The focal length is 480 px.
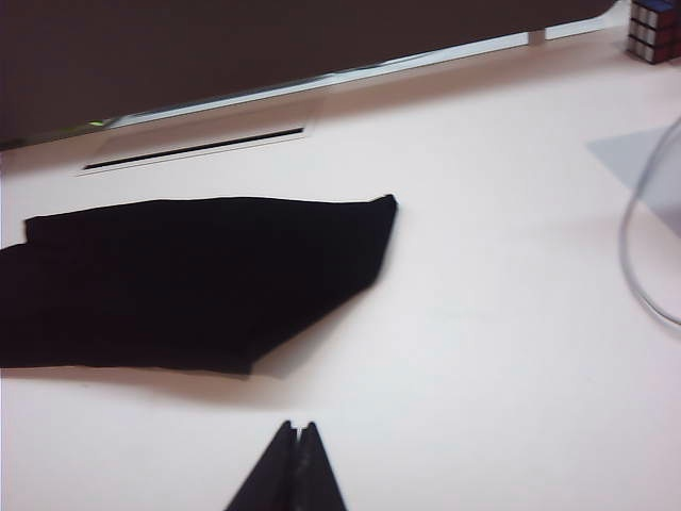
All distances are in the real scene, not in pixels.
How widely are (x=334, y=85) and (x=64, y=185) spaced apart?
437 millimetres

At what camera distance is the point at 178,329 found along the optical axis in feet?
1.371

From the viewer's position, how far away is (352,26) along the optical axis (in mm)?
666

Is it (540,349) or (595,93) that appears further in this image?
(595,93)

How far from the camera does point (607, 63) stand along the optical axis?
1.901 ft

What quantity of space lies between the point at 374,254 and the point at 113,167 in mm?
501

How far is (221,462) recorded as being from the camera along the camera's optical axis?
1.068 ft

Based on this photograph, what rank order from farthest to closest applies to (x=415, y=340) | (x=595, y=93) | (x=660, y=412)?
(x=595, y=93) → (x=415, y=340) → (x=660, y=412)

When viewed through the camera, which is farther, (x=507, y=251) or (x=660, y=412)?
(x=507, y=251)

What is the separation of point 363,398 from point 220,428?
0.343 ft

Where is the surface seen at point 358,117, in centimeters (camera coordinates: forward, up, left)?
(64.7, 18.2, -1.5)

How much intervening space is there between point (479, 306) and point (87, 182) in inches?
24.23

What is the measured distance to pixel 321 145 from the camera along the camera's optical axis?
61.9cm

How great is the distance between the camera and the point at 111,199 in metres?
0.658

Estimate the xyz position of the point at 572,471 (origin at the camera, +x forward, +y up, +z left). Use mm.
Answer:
(266, -119, -124)

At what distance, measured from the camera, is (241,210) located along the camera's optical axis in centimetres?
51.7

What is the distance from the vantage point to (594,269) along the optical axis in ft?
1.195

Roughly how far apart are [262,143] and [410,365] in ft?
1.404

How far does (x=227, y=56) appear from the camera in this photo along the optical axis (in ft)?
2.380

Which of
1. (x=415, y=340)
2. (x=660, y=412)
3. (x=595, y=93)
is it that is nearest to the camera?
(x=660, y=412)

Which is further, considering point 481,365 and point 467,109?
point 467,109

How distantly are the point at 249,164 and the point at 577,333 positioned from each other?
1.467 ft

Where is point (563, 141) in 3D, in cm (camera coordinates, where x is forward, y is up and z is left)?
(49.1, 11.4, -21.9)
